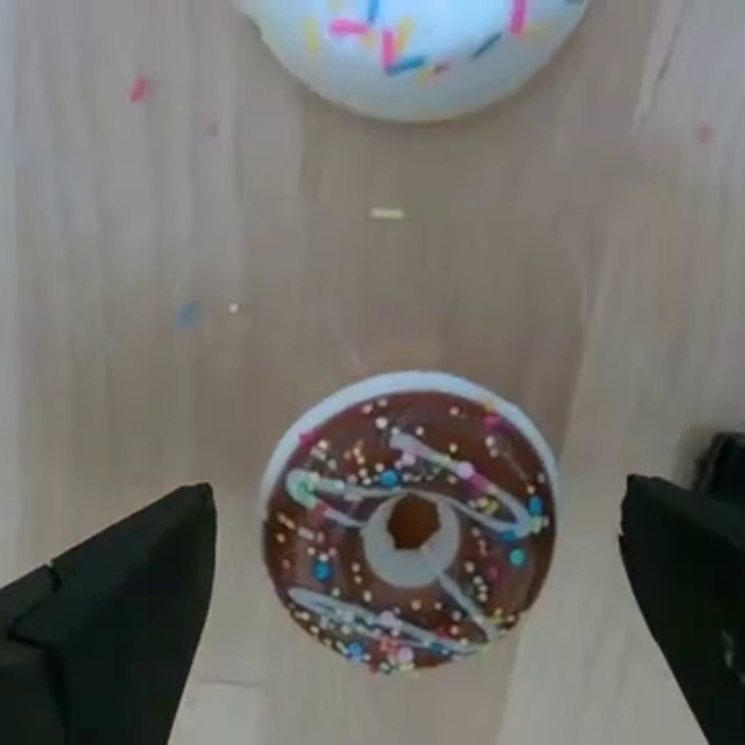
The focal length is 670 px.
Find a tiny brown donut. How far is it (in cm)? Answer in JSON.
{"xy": [406, 524], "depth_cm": 10.7}
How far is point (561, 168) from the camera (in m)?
0.10
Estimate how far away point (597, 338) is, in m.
0.11
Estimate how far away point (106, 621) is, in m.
0.07
